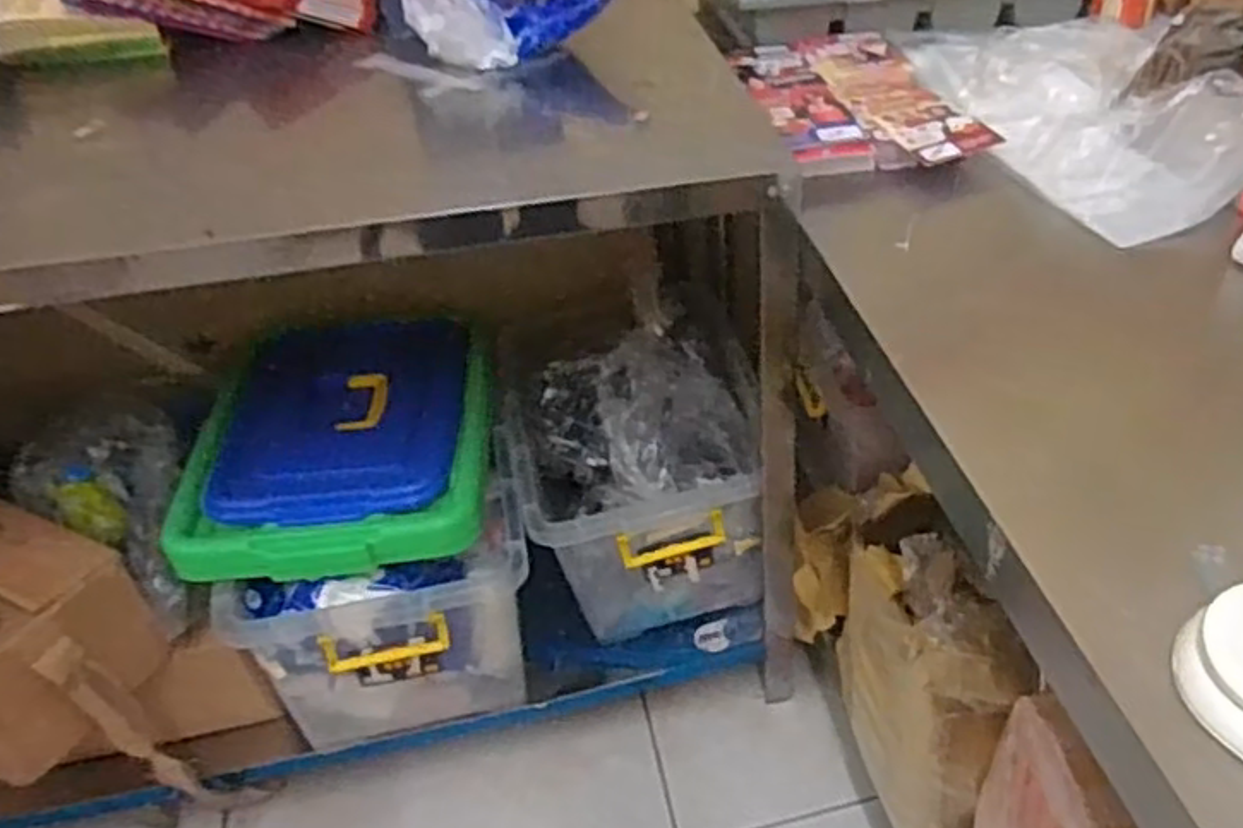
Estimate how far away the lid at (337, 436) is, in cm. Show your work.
Opposite edges: (224, 427), (461, 427)
True span ~ 31.9 cm
Span in pixels = 461 - 224 = 237 px
Focal length ~ 970 px
Depth = focal length * true span / span in pixels = 970 * 31.9 / 237 = 130.6 cm
